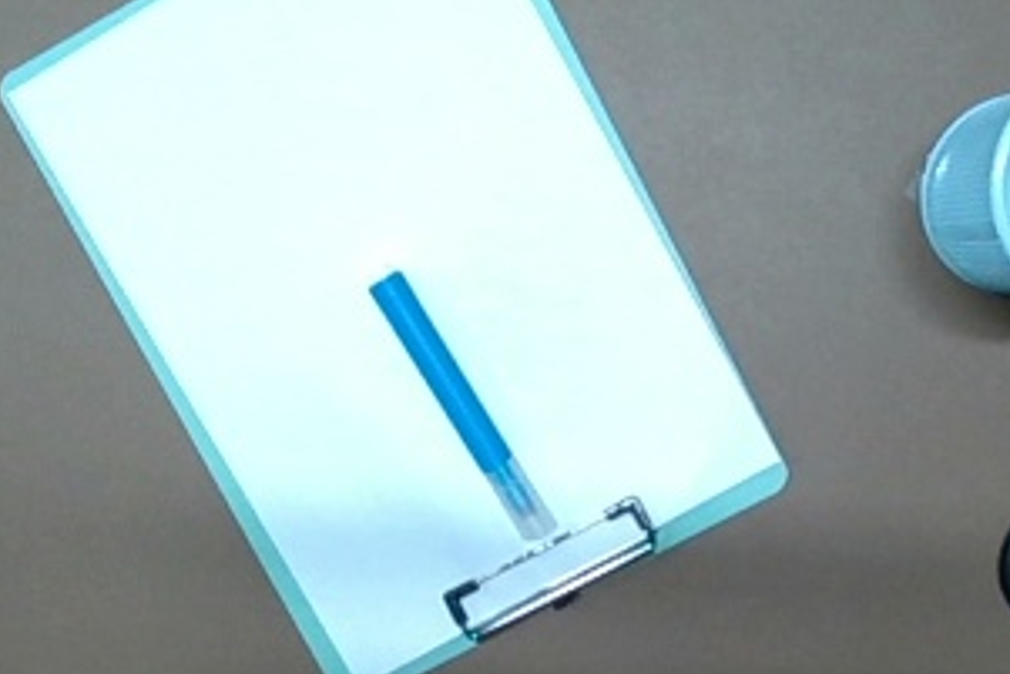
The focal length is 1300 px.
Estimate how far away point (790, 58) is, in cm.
53.6
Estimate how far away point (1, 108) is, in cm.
54.9
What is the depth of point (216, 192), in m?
0.550
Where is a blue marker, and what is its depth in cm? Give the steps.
Pixel: (397, 300)
Edges: (384, 280), (543, 537)
Size in pixels = √((543 − 384)² + (537 − 280)²) = 302 px
True size ≈ 12.8 cm
Distance from the camera = focal length × true size ÷ size in pixels = 1300 × 12.8 ÷ 302 = 55.1 cm
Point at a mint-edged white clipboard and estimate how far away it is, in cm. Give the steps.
Pixel: (354, 98)
Edges: (170, 389), (624, 151)
Size in pixels = √((624 − 170)² + (389 − 151)²) = 513 px
True size ≈ 21.9 cm
Distance from the camera = focal length × true size ÷ size in pixels = 1300 × 21.9 ÷ 513 = 55.5 cm
